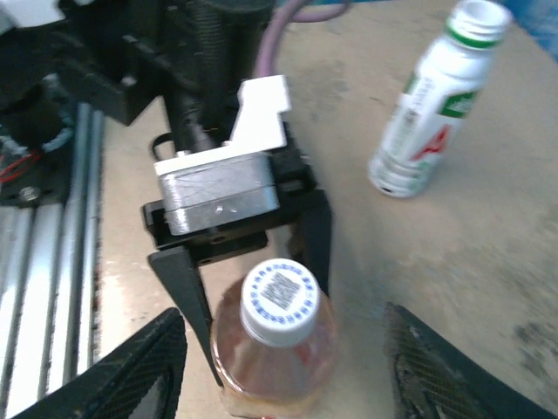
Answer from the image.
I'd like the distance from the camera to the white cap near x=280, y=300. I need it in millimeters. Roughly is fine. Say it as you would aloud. One hundred twenty-seven millimetres
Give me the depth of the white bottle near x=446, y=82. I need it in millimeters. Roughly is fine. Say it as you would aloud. Two hundred sixty-nine millimetres
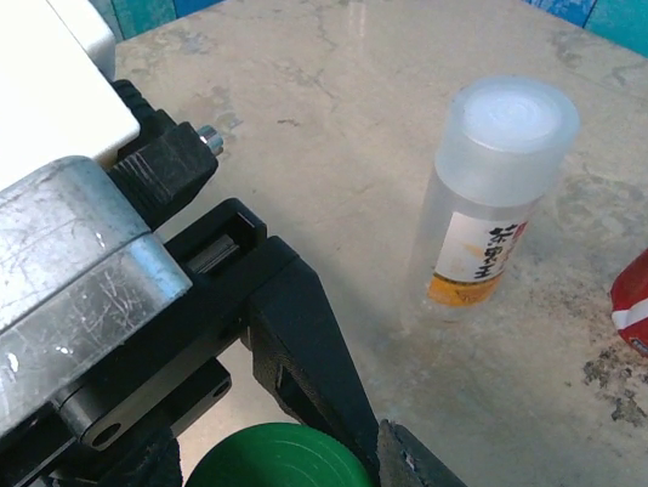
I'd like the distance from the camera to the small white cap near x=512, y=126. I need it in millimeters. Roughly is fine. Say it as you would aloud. Two hundred thirteen millimetres
